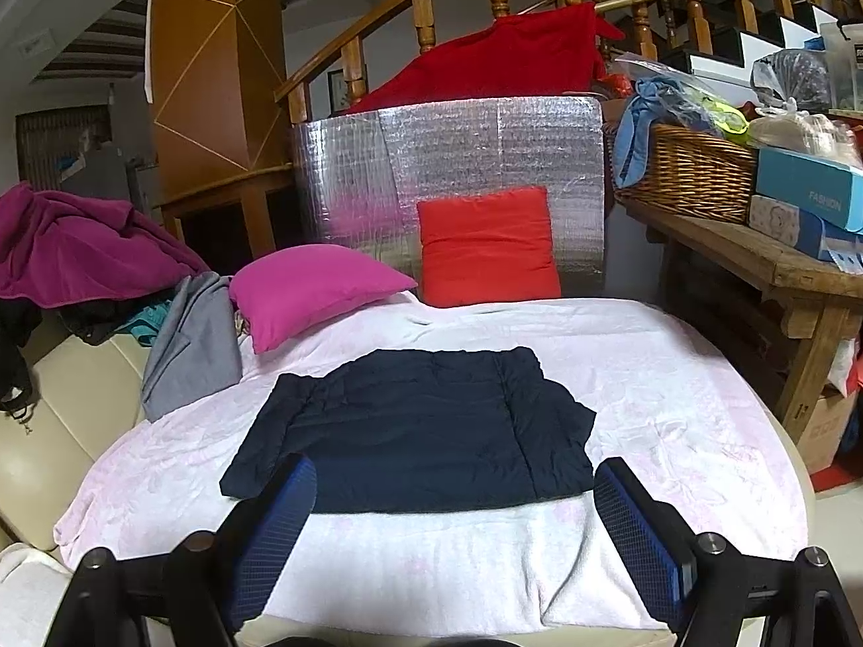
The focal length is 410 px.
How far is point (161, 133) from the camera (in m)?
0.951
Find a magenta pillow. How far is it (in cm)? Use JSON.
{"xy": [312, 287], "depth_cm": 86.7}
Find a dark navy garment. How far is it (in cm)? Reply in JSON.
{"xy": [418, 429], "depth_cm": 55.7}
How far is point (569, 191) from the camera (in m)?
1.175
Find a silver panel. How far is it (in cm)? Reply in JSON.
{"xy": [452, 157], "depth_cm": 117.6}
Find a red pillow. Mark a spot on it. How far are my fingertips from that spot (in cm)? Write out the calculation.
Where the fingertips would meet: pixel (454, 456), depth: about 12.9 cm
Red pillow: pixel (488, 247), depth: about 115.5 cm
Ahead = object depth - fingertip depth = 115.5 - 12.9 = 102.6 cm
Right of the fingertips: about 10.5 cm
Down from the fingertips: about -31.4 cm
Distance = sqrt(ahead^2 + right^2 + down^2) = sqrt(102.6^2 + 10.5^2 + (-31.4)^2) = 107.8 cm
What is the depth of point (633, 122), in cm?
76.3
